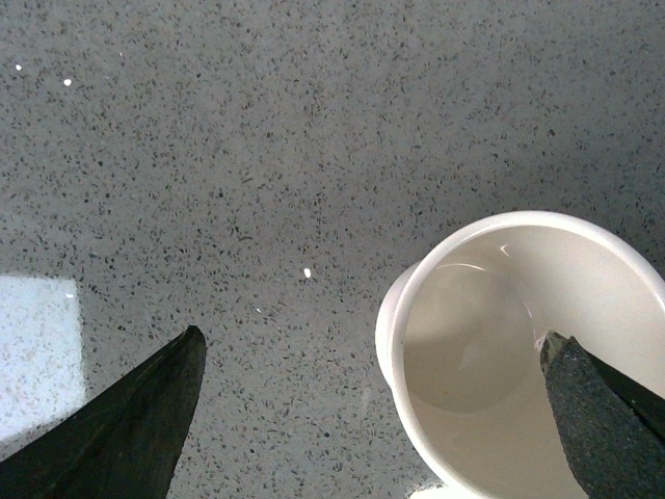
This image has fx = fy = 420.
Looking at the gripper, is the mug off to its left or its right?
Right, no doubt.
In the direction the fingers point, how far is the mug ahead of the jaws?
The mug is 9.2 cm ahead.
